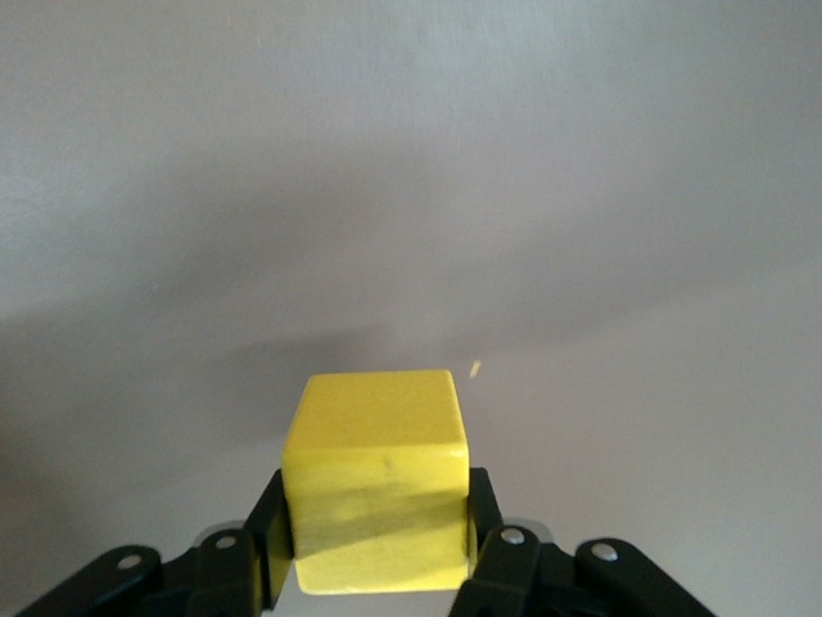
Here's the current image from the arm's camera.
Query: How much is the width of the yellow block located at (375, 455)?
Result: 48 mm
